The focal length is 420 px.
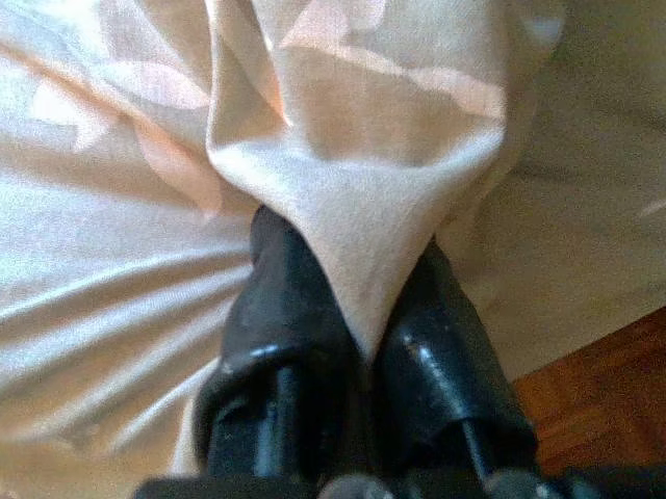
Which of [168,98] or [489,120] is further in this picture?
[168,98]

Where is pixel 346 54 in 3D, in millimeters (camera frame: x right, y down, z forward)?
(3, -32, 70)

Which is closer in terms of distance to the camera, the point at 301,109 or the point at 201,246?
the point at 301,109

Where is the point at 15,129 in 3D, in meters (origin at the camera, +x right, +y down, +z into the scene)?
(-0.070, -0.026, 0.092)

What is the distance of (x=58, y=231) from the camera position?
93 millimetres

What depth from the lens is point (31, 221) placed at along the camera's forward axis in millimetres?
93

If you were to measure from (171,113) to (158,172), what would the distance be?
13 mm

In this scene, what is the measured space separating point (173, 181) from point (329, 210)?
1.98 inches

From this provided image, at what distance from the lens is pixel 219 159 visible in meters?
0.076

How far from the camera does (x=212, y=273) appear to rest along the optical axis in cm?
9.5

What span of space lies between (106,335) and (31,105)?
0.055m

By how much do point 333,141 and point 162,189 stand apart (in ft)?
0.147

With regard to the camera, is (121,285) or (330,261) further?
(121,285)

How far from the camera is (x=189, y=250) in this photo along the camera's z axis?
9.3cm

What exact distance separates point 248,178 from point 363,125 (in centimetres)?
2.1

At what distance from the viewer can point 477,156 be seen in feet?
0.220

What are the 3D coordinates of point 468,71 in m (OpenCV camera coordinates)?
(0.022, -0.028, 0.068)

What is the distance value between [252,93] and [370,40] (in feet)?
0.080

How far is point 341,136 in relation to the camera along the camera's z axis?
71 millimetres

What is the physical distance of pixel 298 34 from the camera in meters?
0.071

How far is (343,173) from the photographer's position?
6.3 centimetres
